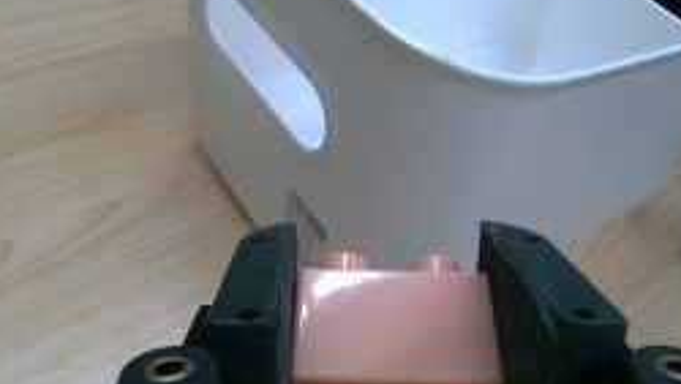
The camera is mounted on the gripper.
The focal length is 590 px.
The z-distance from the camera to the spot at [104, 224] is 270 millimetres.
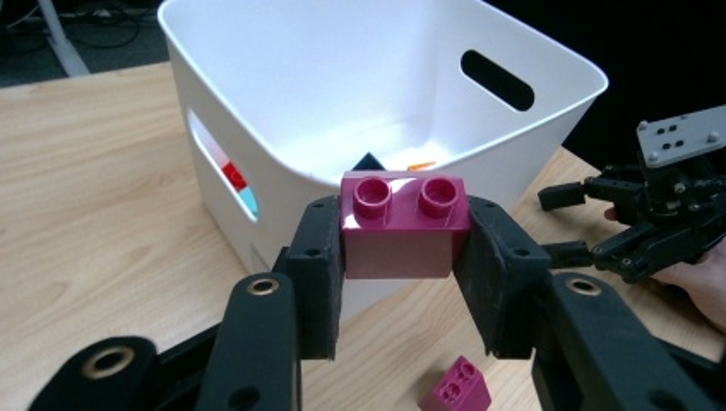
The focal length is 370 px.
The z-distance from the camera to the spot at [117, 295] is 237 millimetres.
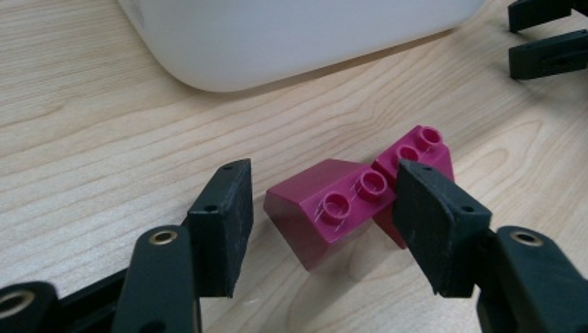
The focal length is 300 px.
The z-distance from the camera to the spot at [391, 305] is 109 millimetres.
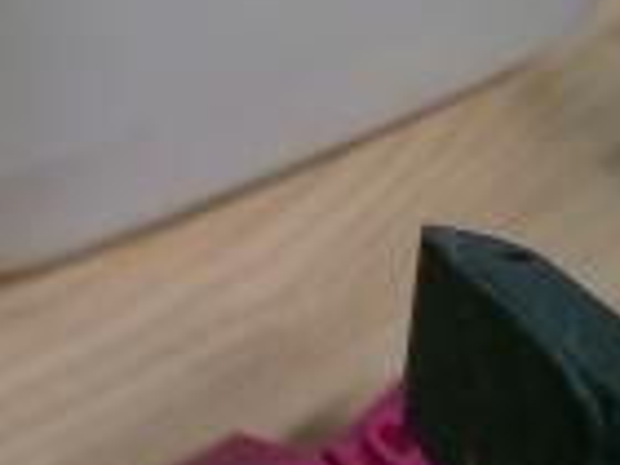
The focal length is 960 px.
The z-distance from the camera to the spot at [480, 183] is 289 millimetres.
